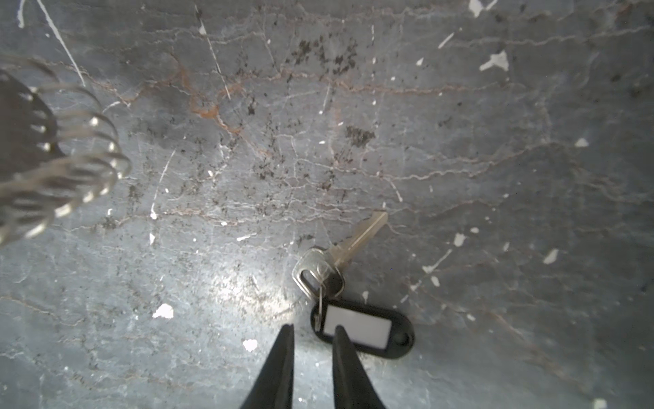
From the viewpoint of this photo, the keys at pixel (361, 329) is 10.9 centimeters away.
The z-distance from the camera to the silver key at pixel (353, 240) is 10.8 centimeters.
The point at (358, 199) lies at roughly 10.7 centimeters from the camera.
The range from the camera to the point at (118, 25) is 12.3 centimeters.
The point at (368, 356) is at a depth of 10.9 centimeters.
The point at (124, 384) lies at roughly 13.1 centimeters from the camera.
